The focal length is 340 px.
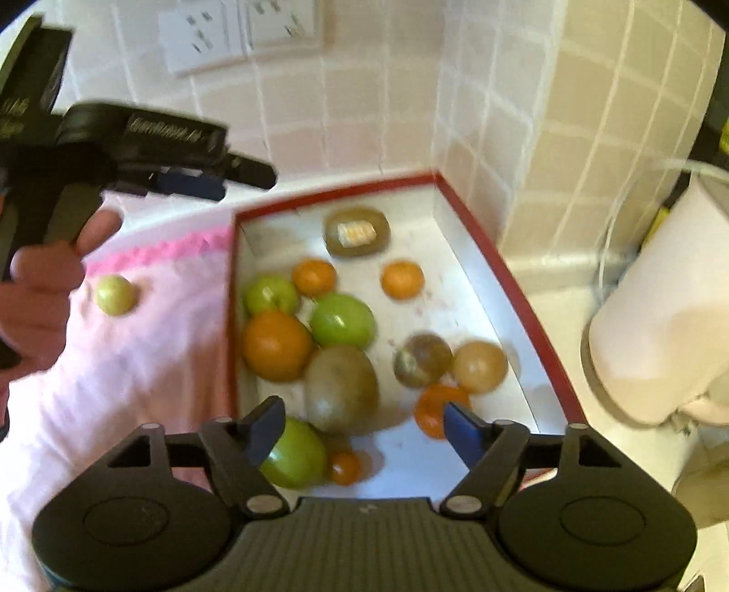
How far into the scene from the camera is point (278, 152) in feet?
1.283

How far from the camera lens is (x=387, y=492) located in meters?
0.231

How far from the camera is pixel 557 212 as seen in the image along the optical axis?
30.9 centimetres

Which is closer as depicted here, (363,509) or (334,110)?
(363,509)

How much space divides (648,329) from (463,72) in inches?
13.45

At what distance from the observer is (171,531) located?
1.73 inches

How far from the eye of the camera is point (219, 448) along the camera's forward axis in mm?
75

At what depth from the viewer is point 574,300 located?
0.393 metres

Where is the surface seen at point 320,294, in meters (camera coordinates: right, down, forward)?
(-0.039, -0.028, 0.311)

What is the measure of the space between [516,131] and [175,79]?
0.368 metres

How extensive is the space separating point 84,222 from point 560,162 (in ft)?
1.194

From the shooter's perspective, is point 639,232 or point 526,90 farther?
point 639,232

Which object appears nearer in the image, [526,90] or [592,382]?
[526,90]

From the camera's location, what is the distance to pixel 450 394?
0.240 metres

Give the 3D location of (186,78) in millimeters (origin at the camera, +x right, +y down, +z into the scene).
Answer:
(-201, -278, 272)

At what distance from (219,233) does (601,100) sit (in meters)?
0.467

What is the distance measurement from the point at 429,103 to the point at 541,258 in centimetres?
24.4

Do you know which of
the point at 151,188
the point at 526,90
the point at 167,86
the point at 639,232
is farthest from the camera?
the point at 639,232

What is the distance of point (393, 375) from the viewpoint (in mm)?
287

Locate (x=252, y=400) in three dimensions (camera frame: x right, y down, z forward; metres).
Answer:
(-0.088, 0.060, 0.257)

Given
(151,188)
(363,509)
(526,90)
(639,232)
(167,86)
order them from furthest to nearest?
1. (639,232)
2. (167,86)
3. (526,90)
4. (151,188)
5. (363,509)

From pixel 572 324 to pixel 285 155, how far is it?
0.421 meters

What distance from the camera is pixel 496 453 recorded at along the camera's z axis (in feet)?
0.247
